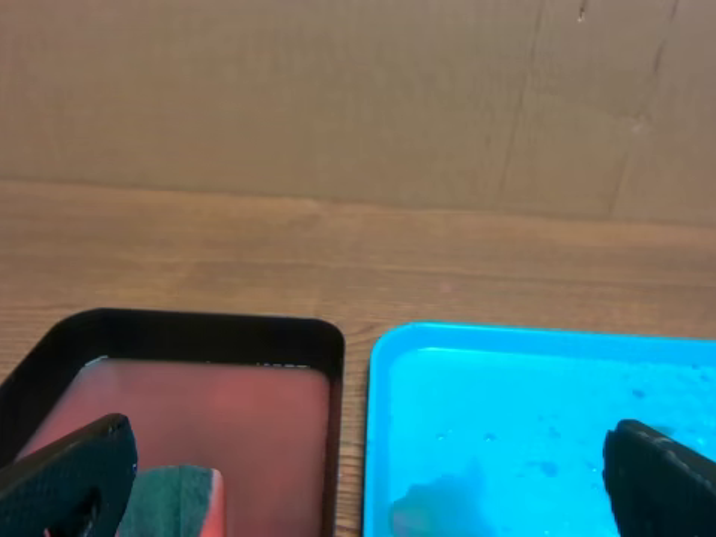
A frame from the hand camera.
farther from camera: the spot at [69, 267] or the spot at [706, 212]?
The spot at [706, 212]
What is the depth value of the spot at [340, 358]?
About 32.5 cm
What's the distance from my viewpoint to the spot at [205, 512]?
About 23.0 cm
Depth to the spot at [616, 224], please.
About 60.7 cm
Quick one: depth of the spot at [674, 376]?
About 35.9 cm
